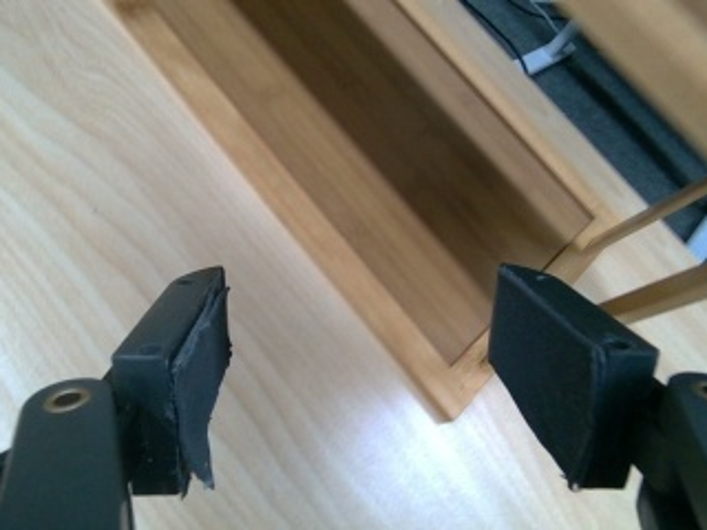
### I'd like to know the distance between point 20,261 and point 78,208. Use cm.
Approximately 3.8 centimeters

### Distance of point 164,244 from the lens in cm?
Approximately 24.5 centimeters

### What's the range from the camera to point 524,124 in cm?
Approximately 38.1 centimeters

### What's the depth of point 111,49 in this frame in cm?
Approximately 28.1 centimeters

